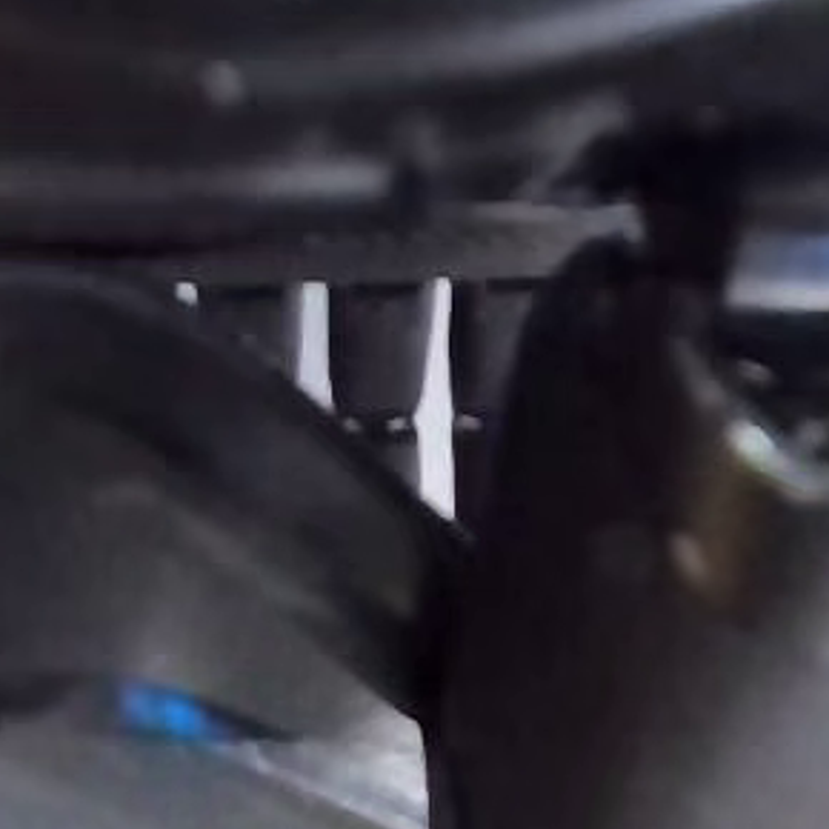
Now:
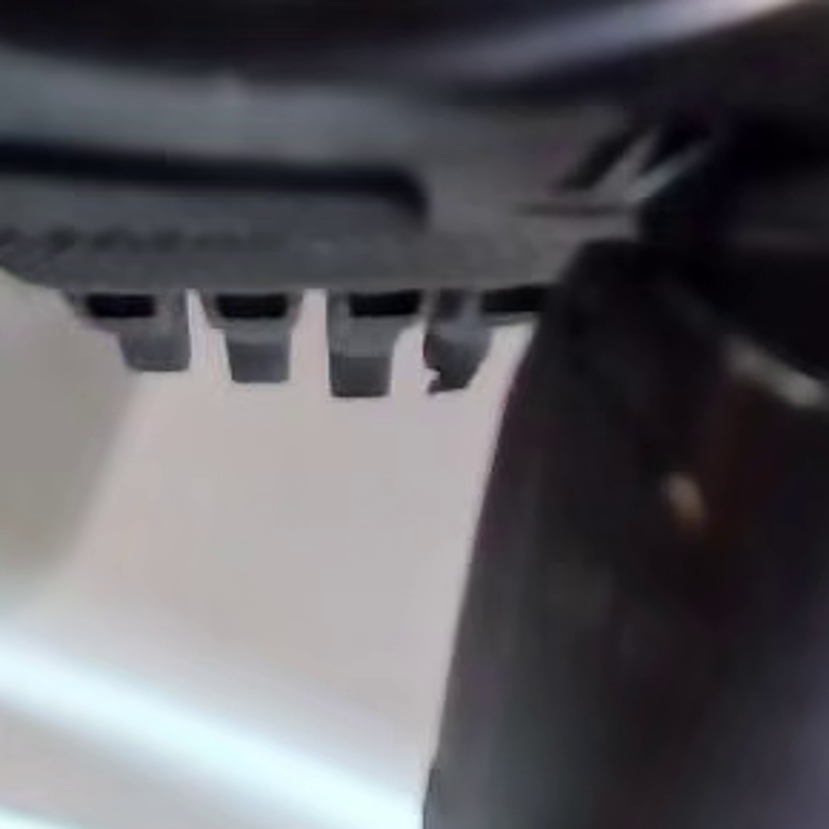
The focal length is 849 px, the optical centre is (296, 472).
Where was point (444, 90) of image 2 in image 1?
on the gripper
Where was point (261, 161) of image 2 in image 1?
on the gripper
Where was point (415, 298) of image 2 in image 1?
on the gripper
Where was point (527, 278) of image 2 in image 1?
on the gripper
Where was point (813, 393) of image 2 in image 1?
on the gripper
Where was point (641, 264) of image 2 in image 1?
on the gripper
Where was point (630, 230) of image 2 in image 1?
on the gripper
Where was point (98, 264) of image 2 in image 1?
on the gripper
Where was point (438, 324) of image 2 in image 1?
on the gripper
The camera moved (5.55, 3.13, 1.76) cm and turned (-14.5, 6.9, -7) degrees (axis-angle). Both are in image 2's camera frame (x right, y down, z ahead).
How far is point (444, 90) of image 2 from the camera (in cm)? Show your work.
Match in image 1: it moves with the camera, so can't triangulate
Estimated depth ≈ 4.7 cm
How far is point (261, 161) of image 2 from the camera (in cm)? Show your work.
Match in image 1: it moves with the camera, so can't triangulate
Estimated depth ≈ 5.2 cm
